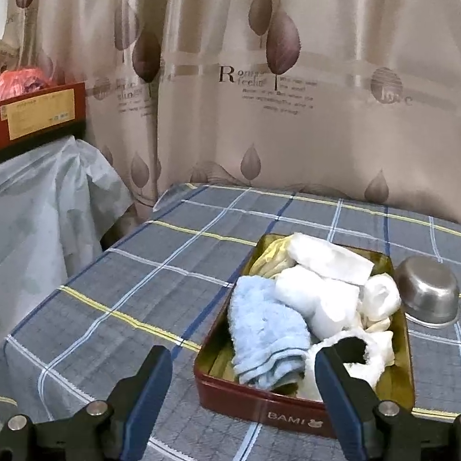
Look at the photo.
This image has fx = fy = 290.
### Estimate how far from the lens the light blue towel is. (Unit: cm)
24.4 centimeters

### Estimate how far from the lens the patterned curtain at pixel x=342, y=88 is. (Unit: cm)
44.4 centimeters

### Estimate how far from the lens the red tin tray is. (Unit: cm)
20.0 centimeters

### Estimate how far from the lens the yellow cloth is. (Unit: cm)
31.5 centimeters

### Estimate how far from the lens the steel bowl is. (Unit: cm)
30.7 centimeters

